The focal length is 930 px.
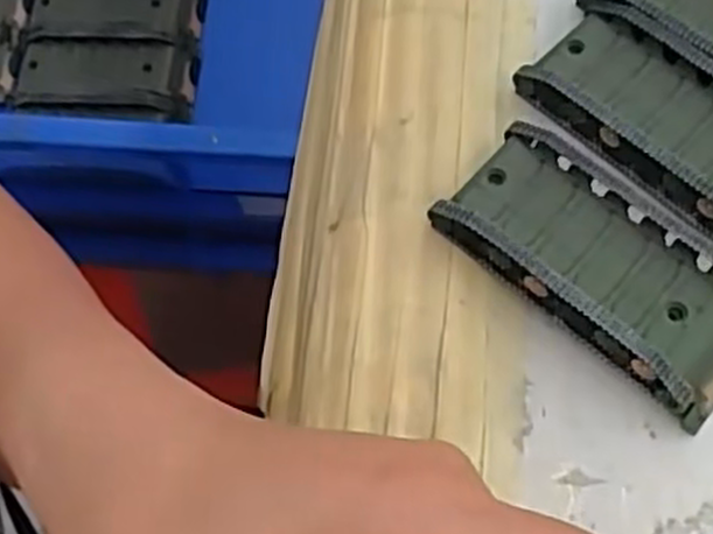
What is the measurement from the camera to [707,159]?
284mm

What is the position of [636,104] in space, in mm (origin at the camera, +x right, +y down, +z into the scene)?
(90, -52, 295)

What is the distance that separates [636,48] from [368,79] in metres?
0.09

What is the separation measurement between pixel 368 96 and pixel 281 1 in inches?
15.40

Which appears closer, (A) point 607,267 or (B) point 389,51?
(A) point 607,267

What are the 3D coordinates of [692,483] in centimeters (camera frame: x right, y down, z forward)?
(9.5, 6.1, 25.8)

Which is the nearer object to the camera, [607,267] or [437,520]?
[437,520]

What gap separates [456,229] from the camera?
27.7cm

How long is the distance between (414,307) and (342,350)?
0.98 inches

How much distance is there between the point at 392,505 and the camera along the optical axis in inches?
6.66

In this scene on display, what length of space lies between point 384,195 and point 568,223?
0.06 meters

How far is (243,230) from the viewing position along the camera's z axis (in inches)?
19.87

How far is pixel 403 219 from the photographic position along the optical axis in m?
0.29

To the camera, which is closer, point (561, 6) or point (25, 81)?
point (561, 6)

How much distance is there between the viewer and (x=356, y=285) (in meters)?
0.28

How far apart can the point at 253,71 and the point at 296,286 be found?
1.373 feet

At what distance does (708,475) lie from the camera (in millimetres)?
259

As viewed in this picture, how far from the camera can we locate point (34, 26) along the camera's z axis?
0.54m

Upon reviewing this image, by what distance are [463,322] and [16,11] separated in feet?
1.30

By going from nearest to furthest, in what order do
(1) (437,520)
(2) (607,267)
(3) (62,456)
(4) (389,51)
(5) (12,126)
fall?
(1) (437,520) < (3) (62,456) < (2) (607,267) < (4) (389,51) < (5) (12,126)

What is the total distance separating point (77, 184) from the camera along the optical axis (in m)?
0.49

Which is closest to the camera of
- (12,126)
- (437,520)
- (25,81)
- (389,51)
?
(437,520)

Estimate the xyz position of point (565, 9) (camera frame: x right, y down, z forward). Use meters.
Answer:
(0.074, -0.091, 0.325)
